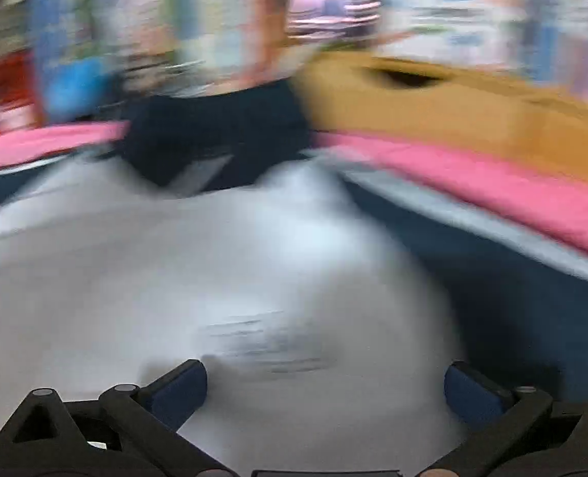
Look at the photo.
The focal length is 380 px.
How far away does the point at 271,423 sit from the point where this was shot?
0.127 m
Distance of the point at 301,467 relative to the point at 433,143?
0.311 m
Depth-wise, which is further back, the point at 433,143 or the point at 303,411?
The point at 433,143
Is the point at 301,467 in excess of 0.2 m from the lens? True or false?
False
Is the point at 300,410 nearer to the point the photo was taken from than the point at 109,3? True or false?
True
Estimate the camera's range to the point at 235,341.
0.156 m
